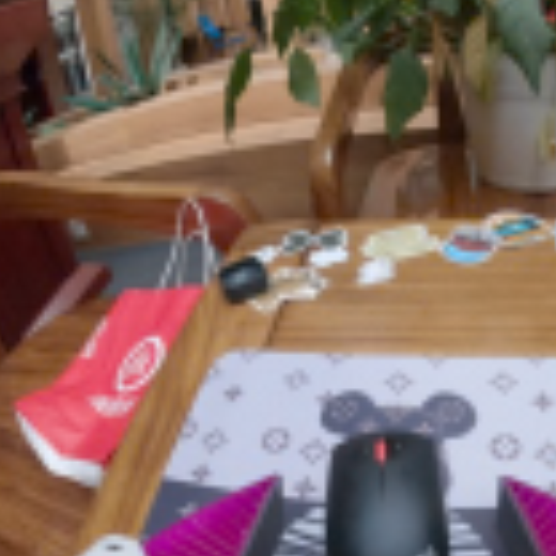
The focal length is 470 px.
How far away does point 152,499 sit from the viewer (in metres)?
0.250

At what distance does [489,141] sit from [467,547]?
74.5cm

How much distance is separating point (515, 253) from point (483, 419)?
18.5 cm

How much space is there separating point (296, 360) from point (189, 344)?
9.4cm

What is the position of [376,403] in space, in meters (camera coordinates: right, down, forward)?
(0.058, 0.075, 0.270)

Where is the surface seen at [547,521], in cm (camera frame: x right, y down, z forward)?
(7.8, 7.4, 11.0)

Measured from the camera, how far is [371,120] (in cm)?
147.6

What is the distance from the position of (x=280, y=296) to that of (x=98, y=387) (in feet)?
1.058

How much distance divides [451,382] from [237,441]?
137mm

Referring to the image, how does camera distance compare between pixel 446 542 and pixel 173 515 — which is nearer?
pixel 446 542

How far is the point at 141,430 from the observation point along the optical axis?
0.978 ft

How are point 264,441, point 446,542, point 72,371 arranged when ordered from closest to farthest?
point 446,542 → point 264,441 → point 72,371

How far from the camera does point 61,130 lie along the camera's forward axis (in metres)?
2.355

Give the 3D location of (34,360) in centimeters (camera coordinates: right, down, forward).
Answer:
(-43.9, 13.1, 73.3)

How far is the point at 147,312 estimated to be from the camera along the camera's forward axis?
0.633 m

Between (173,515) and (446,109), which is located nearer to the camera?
(173,515)

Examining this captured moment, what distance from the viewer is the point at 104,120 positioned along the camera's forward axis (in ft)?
7.127

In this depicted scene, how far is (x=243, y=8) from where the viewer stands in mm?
6081

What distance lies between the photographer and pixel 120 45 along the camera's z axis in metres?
4.753

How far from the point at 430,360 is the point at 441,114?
94.3cm

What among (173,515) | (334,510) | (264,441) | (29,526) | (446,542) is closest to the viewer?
(446,542)

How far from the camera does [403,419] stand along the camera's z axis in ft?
0.836

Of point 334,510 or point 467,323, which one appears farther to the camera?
point 467,323
